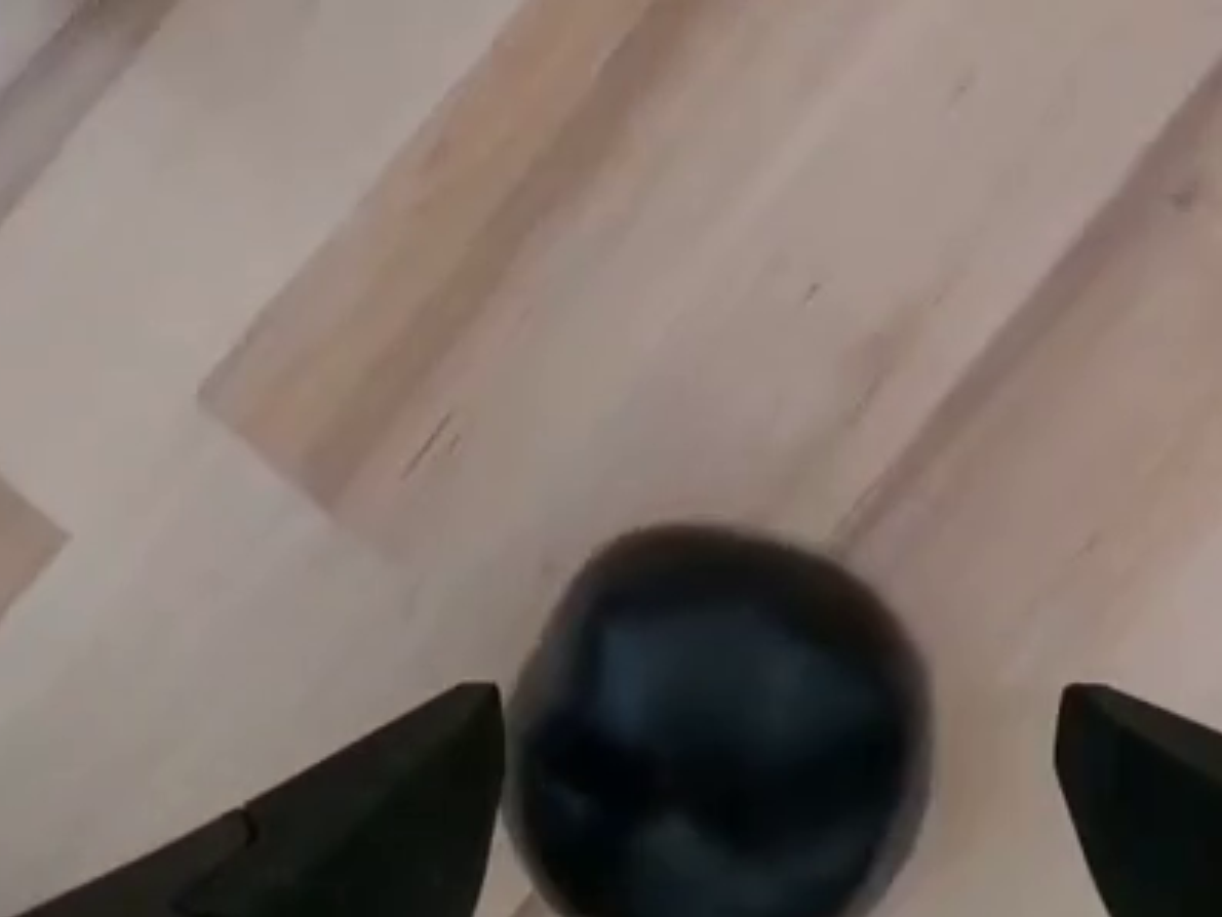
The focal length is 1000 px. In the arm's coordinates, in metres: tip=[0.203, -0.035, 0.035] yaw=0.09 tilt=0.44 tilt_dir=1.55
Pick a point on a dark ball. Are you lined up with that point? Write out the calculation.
Dark ball: at (715, 740)
Going straight down, the gripper lands at: (778, 731)
Gap right in the image ≈ -0.007 m
Gap up in the image ≈ -0.001 m
Image right, in the arm's axes = (cos(yaw), sin(yaw)) = (cos(0.09), sin(0.09)) = (0.996, 0.090)
Image up, in the arm's axes = (-sin(yaw), cos(yaw)) = (-0.090, 0.996)
Move = gap right × image right + gap up × image up = -0.007 × (0.996, 0.090) + (-0.001) × (-0.090, 0.996) = (-0.007, -0.002) m
Goal = tip + move = (0.203, -0.035) + (-0.007, -0.002) = (0.196, -0.037) m
Length of the move = √((-0.007)² + (-0.002)²) = 0.007 m
Lined up (within 0.02 m)? 0.007 < 0.02, so yes
